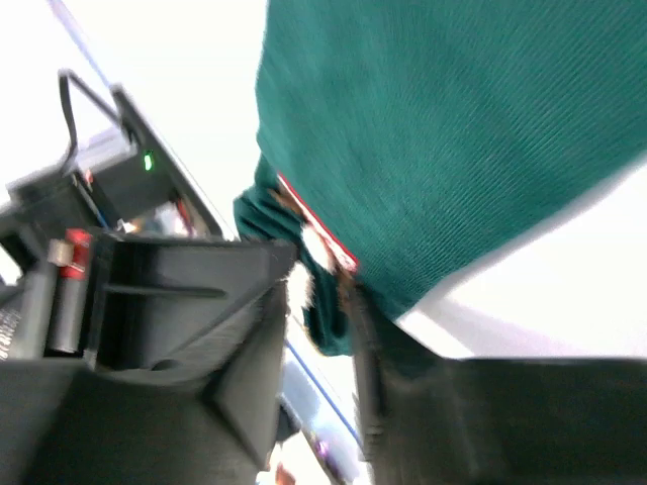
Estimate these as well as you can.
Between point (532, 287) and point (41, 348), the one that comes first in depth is point (532, 287).
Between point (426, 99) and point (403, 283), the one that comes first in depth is point (426, 99).
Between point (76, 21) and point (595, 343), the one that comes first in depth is point (595, 343).
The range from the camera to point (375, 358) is 3.1 inches.
